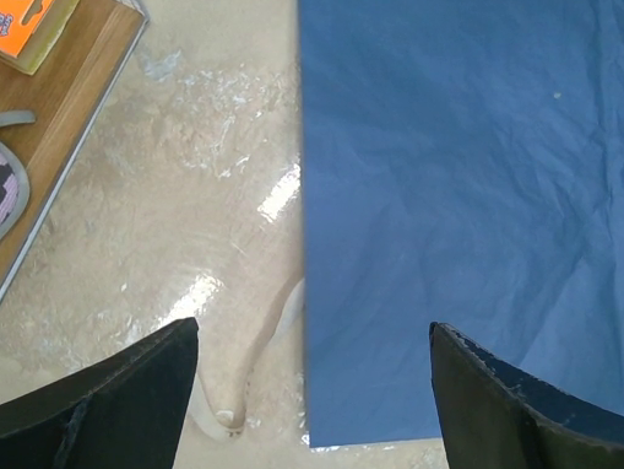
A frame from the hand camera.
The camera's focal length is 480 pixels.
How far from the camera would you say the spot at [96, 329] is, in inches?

14.3 in

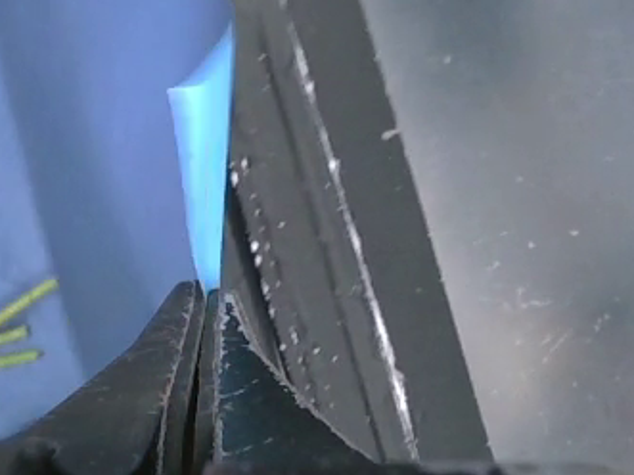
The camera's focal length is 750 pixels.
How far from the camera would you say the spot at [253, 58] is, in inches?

17.4 in

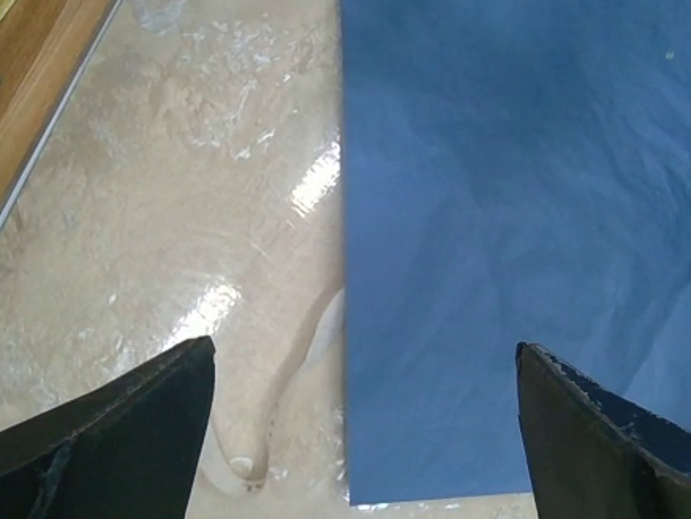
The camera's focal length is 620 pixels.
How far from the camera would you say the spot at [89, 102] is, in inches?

14.8 in

